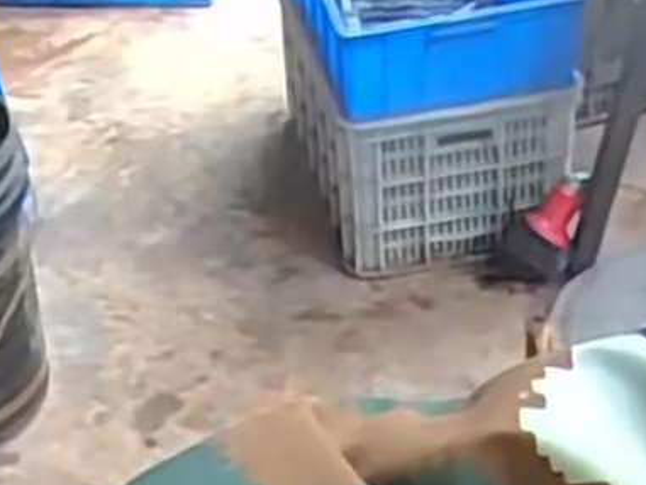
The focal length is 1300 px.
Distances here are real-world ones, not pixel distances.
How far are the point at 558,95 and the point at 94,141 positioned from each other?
0.990 metres

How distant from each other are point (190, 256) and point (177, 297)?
0.637ft

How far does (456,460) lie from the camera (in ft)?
0.784

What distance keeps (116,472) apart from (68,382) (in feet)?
0.550

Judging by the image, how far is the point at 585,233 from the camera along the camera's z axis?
213.6 cm

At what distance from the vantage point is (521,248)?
208.1cm

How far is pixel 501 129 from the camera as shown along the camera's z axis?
6.695 ft

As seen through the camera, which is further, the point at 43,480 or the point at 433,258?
the point at 433,258

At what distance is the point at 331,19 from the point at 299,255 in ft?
1.552

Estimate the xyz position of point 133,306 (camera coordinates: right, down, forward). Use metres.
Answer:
(-0.313, 0.105, 2.124)

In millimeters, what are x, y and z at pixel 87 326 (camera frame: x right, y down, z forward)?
(-377, 135, 2055)

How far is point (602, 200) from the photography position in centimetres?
226.1

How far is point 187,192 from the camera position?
2.487m

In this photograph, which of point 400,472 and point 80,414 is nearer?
point 400,472

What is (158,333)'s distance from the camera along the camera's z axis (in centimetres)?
203.1

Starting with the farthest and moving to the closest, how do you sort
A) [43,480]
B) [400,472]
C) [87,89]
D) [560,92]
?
1. [87,89]
2. [560,92]
3. [43,480]
4. [400,472]

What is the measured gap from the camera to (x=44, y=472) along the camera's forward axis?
5.994 feet

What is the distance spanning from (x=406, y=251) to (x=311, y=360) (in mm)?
258

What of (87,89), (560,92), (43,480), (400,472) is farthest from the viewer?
(87,89)

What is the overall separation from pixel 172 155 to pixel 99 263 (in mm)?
428

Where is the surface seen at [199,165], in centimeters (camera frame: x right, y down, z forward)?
(-24.5, -15.3, 256.3)

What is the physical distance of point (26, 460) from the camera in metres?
1.836

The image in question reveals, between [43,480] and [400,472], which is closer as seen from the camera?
[400,472]
